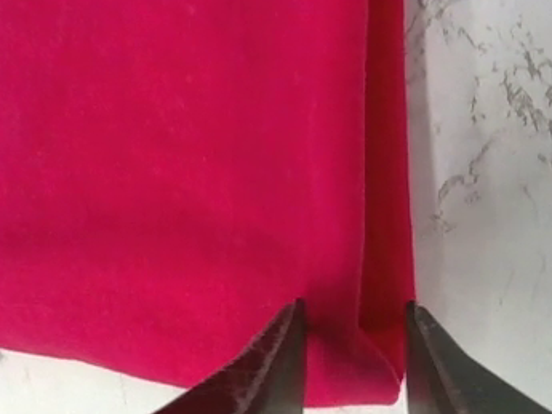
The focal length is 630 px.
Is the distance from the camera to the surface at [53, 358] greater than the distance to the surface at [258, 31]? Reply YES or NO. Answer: YES
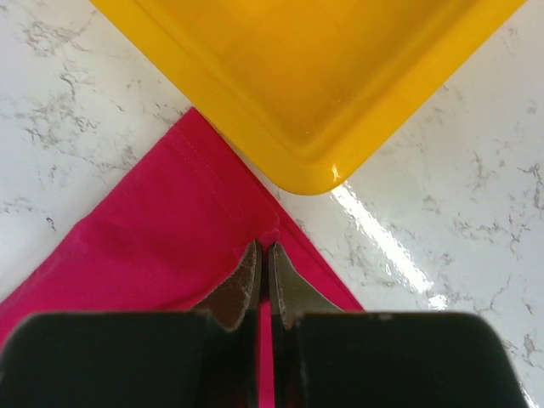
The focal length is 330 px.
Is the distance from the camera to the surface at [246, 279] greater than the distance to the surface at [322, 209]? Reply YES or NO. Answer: NO
